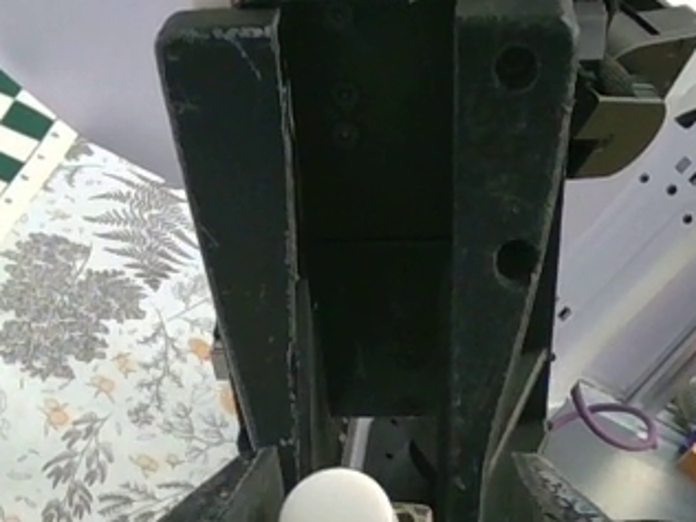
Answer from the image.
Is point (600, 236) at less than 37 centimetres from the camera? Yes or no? No.
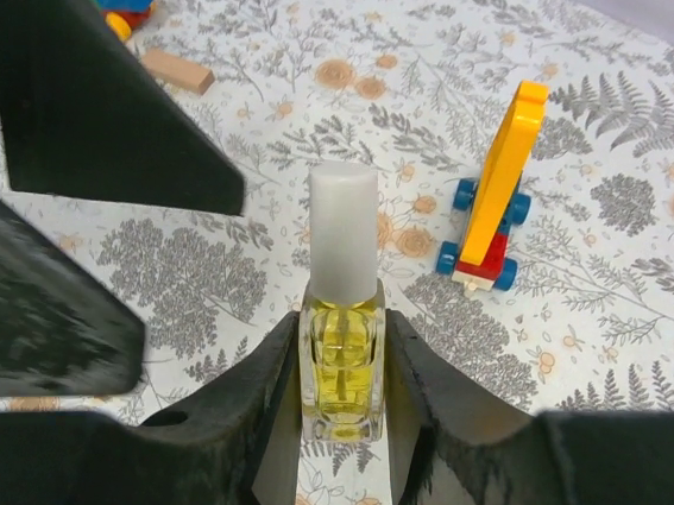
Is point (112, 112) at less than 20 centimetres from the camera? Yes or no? Yes.
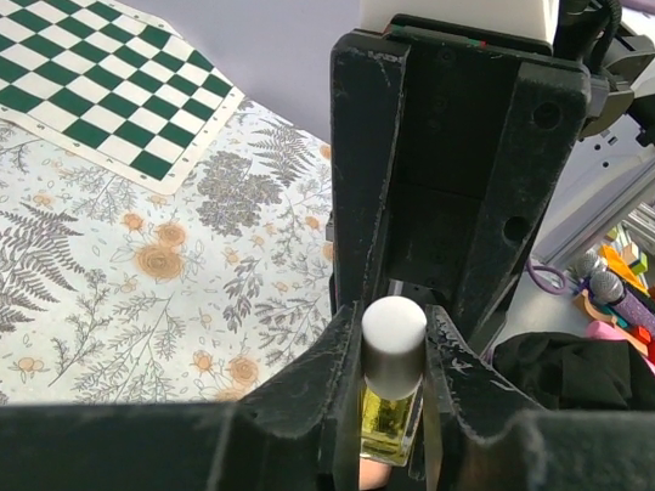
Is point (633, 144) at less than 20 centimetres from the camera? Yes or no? No.
